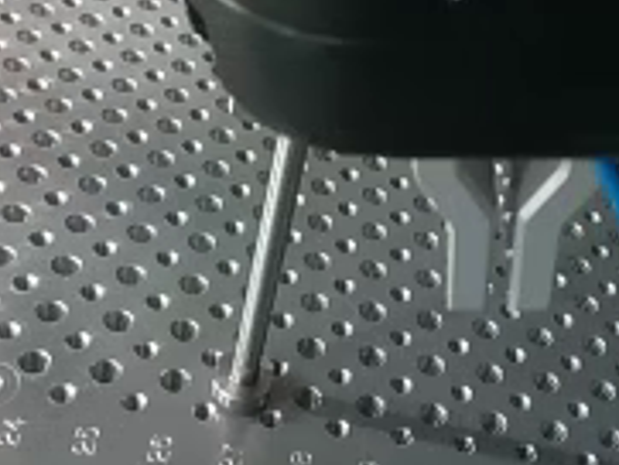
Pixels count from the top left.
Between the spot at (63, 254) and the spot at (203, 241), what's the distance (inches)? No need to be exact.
2 inches
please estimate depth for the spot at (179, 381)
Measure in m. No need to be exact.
0.32 metres
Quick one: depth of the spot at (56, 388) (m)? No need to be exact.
0.31 metres
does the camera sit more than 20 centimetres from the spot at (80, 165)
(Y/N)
Y
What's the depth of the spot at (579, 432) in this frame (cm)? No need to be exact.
33 centimetres
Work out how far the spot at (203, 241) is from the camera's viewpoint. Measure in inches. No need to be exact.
14 inches
